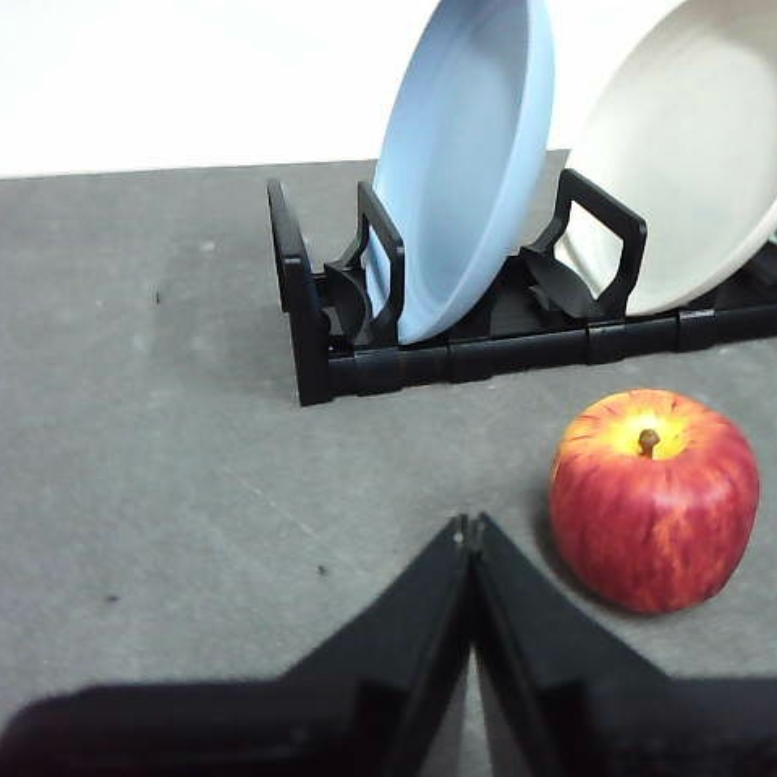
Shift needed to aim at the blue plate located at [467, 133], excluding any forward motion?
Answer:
3 mm to the left, 61 mm up
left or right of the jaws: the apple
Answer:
right
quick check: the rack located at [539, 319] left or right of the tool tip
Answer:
right
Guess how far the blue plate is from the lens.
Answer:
~413 mm
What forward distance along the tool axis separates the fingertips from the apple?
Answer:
~102 mm
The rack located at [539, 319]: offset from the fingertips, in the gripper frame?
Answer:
41 mm to the right, 45 mm down, 327 mm forward
